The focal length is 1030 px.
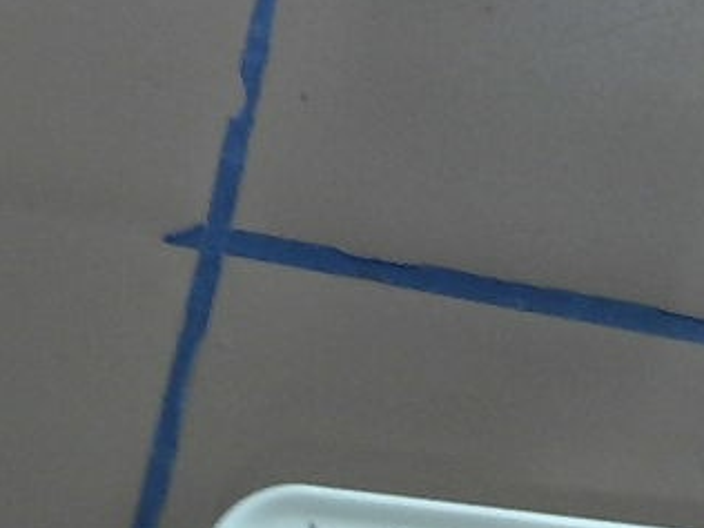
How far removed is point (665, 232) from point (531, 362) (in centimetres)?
6.5

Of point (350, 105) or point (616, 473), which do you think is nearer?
point (616, 473)

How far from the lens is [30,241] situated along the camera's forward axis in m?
0.387

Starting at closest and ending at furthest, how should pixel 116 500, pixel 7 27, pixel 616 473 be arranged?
1. pixel 616 473
2. pixel 116 500
3. pixel 7 27

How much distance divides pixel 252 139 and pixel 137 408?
0.106 metres

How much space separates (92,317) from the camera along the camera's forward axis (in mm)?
381

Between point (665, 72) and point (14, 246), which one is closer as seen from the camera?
point (665, 72)

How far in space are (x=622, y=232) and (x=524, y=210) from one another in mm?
35

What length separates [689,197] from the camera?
13.97 inches

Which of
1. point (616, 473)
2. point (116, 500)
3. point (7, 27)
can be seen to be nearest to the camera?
point (616, 473)

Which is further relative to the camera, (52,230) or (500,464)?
(52,230)

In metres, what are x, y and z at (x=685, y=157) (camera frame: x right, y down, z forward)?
(0.117, -0.038, 0.356)

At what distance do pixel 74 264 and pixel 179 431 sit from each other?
72 mm

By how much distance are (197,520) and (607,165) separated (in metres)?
0.192

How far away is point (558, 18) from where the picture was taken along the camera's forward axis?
36.8cm

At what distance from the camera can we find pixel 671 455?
346mm

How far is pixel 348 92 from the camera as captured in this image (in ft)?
1.234

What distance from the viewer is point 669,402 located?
0.348 m

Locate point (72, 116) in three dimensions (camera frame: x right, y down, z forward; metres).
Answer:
(-0.103, -0.054, 0.390)

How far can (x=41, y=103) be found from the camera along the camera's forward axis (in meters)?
0.392

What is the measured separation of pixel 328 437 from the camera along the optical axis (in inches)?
14.31

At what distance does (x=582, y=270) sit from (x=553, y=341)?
0.027m

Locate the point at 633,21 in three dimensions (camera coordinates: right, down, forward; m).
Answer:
(0.101, -0.087, 0.364)
